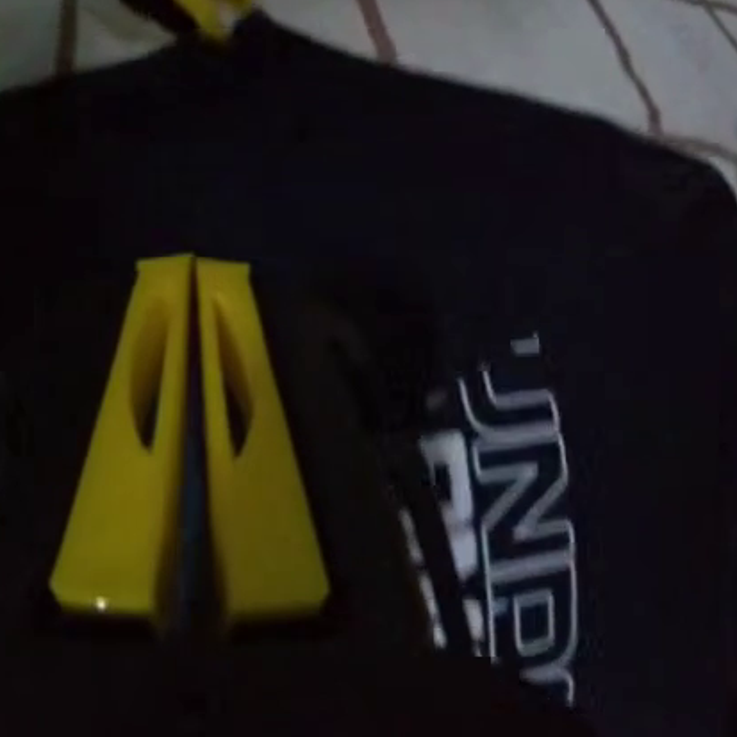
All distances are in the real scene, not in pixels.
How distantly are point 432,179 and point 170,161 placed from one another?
0.167 meters

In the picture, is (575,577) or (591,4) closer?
(575,577)

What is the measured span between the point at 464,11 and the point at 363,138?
193 mm

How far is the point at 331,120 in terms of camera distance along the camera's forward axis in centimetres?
30.0

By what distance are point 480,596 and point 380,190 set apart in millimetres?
256

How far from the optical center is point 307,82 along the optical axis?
0.301 metres

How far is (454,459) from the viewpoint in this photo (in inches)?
11.87

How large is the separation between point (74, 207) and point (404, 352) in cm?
21.9

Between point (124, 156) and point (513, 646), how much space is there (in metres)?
0.398

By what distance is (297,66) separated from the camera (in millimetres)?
301

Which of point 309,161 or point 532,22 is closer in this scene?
point 309,161

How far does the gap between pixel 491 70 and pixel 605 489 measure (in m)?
0.317

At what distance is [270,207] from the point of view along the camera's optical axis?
281 mm

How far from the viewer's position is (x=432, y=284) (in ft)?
0.999

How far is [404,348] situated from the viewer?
29.4 centimetres

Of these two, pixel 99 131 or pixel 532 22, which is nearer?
pixel 99 131

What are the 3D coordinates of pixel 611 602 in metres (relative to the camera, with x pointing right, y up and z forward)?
(0.178, -0.158, 0.321)

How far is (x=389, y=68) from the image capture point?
31.8 cm

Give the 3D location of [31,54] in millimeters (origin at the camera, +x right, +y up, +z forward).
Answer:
(-244, 248, 275)

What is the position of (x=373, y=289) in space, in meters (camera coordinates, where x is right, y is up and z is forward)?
(0.004, 0.045, 0.292)

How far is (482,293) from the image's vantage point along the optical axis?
1.031 feet
